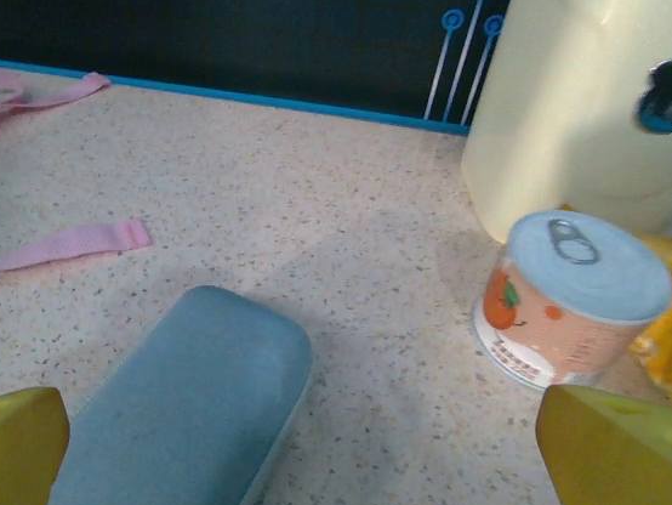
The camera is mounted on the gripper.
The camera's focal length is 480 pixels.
1. If a plan requires the pink bag strap @ column 62, row 243 to be left of the gripper in the camera view, is that requirement met?
yes
2. If this image were rotated 180 degrees, which side of the gripper would the pink bag strap @ column 62, row 243 be on, right or left?
right
3. Hit the case @ column 182, row 413 sideways toward the nearest side edge of the frame. Which way is that, left or right?
left
4. Should an alarm that triggers when the small can @ column 571, row 299 is left of the gripper in the camera view stay silent?
yes
